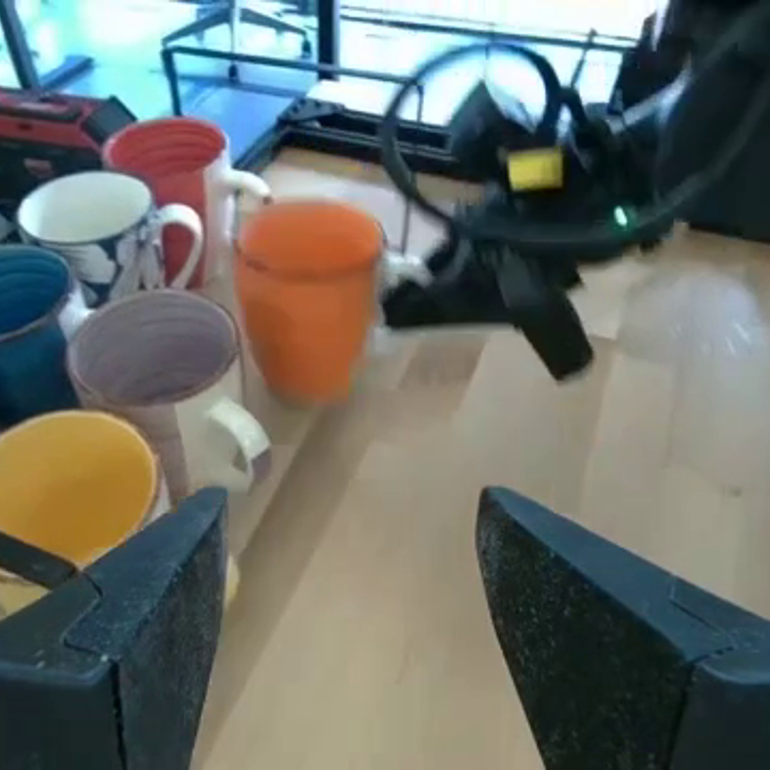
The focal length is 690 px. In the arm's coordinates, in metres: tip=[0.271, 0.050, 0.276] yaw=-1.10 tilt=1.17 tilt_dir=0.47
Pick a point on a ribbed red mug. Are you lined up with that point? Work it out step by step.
Ribbed red mug: pixel (167, 150)
Going straight down, the gripper lands: below the picture
Offset right in the picture ≈ -0.095 m
Offset up in the picture ≈ 0.417 m
Picture right, in the arm's axes = (cos(yaw), sin(yaw)) = (cos(-1.10), sin(-1.10)) = (0.454, -0.891)
Picture up, in the arm's axes = (-sin(yaw), cos(yaw)) = (0.891, 0.454)
Move = offset right * picture right + offset up * picture up = -0.095 * (0.454, -0.891) + 0.417 * (0.891, 0.454) = (0.328, 0.274) m
Target = tip + move = (0.271, 0.050) + (0.328, 0.274) = (0.599, 0.324) m
Length of the move = sqrt(0.328^2 + 0.274^2) = 0.427 m
Lined up (within 0.02 m)? 0.427 >= 0.02, so no
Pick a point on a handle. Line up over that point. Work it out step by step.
Handle: pixel (225, 416)
Going straight down, the gripper lands: below the picture
Offset right in the picture ≈ -0.039 m
Offset up in the picture ≈ 0.172 m
Picture right, in the arm's axes = (cos(yaw), sin(yaw)) = (cos(-1.10), sin(-1.10)) = (0.454, -0.891)
Picture up, in the arm's axes = (-sin(yaw), cos(yaw)) = (0.891, 0.454)
Move = offset right * picture right + offset up * picture up = -0.039 * (0.454, -0.891) + 0.172 * (0.891, 0.454) = (0.136, 0.113) m
Target = tip + move = (0.271, 0.050) + (0.136, 0.113) = (0.407, 0.163) m
Length of the move = sqrt(0.136^2 + 0.113^2) = 0.177 m
Lined up already (within 0.02 m)? 0.177 >= 0.02, so no
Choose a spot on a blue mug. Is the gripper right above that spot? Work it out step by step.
Blue mug: pixel (3, 309)
Going straight down, the gripper lands: below the picture
Offset right in the picture ≈ -0.177 m
Offset up in the picture ≈ 0.263 m
Picture right, in the arm's axes = (cos(yaw), sin(yaw)) = (cos(-1.10), sin(-1.10)) = (0.454, -0.891)
Picture up, in the arm's axes = (-sin(yaw), cos(yaw)) = (0.891, 0.454)
Move = offset right * picture right + offset up * picture up = -0.177 * (0.454, -0.891) + 0.263 * (0.891, 0.454) = (0.154, 0.277) m
Target = tip + move = (0.271, 0.050) + (0.154, 0.277) = (0.425, 0.327) m
Length of the move = sqrt(0.154^2 + 0.277^2) = 0.317 m
Lined up (within 0.02 m)? 0.317 >= 0.02, so no
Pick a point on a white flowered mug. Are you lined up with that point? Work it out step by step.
White flowered mug: pixel (93, 217)
Going straight down, the gripper lands: below the picture
Offset right in the picture ≈ -0.133 m
Offset up in the picture ≈ 0.330 m
Picture right, in the arm's axes = (cos(yaw), sin(yaw)) = (cos(-1.10), sin(-1.10)) = (0.454, -0.891)
Picture up, in the arm's axes = (-sin(yaw), cos(yaw)) = (0.891, 0.454)
Move = offset right * picture right + offset up * picture up = -0.133 * (0.454, -0.891) + 0.330 * (0.891, 0.454) = (0.234, 0.268) m
Target = tip + move = (0.271, 0.050) + (0.234, 0.268) = (0.505, 0.318) m
Length of the move = sqrt(0.234^2 + 0.268^2) = 0.356 m
Lined up (within 0.02 m)? 0.356 >= 0.02, so no
